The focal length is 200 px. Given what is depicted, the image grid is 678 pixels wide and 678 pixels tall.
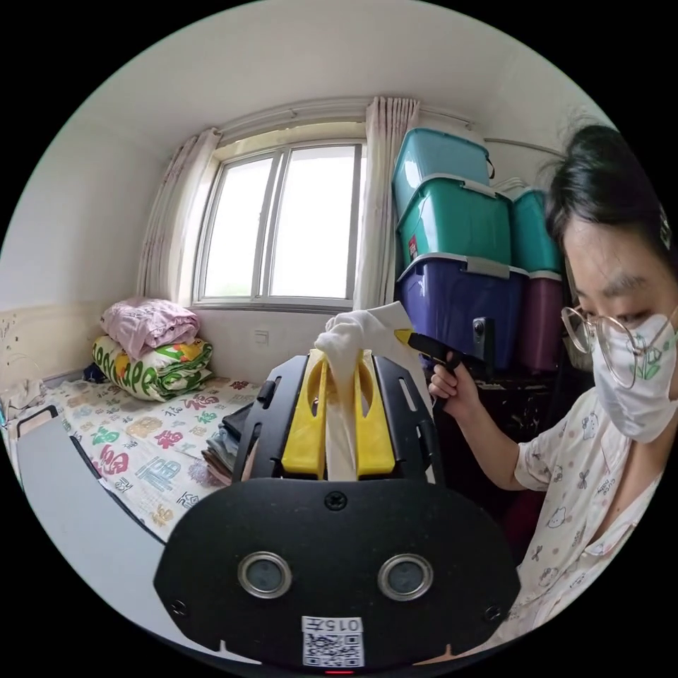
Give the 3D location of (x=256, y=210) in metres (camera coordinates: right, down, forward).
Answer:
(-0.881, -1.416, 1.692)

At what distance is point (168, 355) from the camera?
1.153 meters

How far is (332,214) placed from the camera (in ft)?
5.255

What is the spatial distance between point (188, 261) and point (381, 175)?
2.034m

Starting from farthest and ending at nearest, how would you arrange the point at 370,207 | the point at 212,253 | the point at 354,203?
the point at 212,253, the point at 354,203, the point at 370,207

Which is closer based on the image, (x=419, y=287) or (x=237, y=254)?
(x=419, y=287)

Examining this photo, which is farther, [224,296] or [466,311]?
[224,296]

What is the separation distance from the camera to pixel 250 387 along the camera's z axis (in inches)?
61.90

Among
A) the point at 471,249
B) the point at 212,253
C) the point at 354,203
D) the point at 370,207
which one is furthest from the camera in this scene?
the point at 212,253

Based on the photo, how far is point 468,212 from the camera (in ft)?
2.030

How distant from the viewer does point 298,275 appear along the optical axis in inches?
68.09

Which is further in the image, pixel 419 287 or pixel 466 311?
pixel 419 287

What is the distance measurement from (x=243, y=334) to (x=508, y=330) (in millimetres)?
1772

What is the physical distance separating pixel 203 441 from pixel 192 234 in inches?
82.85

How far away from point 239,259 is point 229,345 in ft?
3.003

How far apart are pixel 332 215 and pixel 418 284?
1.278 metres

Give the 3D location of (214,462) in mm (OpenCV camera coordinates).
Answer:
(-489, 450, 600)

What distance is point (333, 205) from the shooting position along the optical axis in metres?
1.588

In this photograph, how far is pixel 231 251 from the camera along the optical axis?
5.914ft

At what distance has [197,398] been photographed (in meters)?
1.249

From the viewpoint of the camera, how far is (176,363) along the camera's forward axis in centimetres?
122.2

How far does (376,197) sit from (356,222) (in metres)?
0.454

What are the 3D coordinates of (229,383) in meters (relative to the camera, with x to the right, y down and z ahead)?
(-0.999, 0.337, 1.615)
